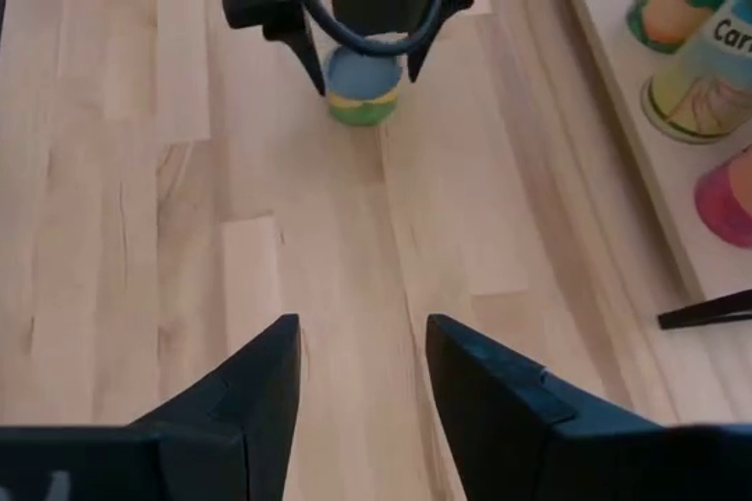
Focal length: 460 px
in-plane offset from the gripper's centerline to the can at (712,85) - Right by 23cm, up by 5cm
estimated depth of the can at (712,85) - 29cm
